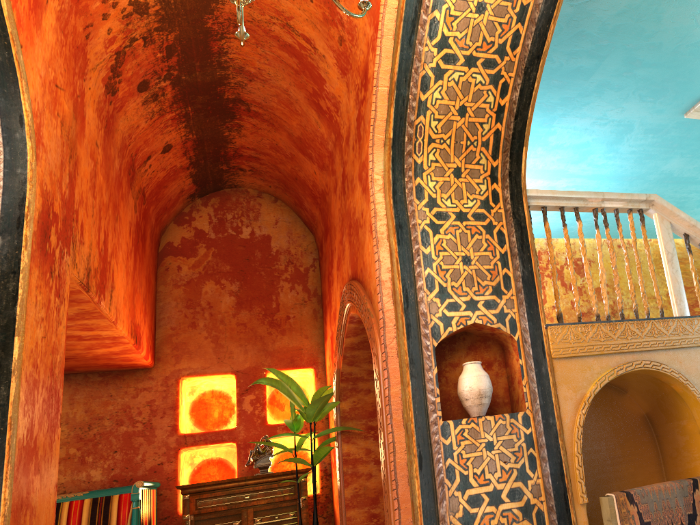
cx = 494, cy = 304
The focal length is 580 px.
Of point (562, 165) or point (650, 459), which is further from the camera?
point (562, 165)

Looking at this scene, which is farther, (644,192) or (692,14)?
(644,192)

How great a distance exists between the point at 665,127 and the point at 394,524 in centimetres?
517

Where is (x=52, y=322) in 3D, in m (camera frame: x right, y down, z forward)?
(-2.74, 0.11, 3.65)

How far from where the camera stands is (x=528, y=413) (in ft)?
13.5

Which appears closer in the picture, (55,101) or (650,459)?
(55,101)

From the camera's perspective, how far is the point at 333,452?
7332 millimetres

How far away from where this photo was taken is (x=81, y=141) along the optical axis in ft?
14.3

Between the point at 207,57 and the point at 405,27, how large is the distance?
2.94m

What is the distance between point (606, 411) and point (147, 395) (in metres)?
5.59

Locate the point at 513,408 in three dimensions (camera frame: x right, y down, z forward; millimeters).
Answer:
(182, 774, 4326)

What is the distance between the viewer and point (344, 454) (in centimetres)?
659

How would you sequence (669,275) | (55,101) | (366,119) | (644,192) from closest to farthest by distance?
(55,101) < (366,119) < (669,275) < (644,192)

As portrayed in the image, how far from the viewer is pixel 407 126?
4.19 meters

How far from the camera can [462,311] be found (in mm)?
4151

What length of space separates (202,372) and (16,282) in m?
4.43

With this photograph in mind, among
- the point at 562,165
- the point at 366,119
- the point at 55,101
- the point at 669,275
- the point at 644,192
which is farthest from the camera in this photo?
the point at 644,192

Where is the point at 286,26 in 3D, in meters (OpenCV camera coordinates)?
(-1.89, -2.52, 5.28)

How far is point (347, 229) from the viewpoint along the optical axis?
5.81 meters

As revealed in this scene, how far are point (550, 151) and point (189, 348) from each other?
5.15 metres

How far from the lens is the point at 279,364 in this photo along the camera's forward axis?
780 cm

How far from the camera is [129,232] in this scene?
596 cm

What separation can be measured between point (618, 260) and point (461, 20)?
693cm
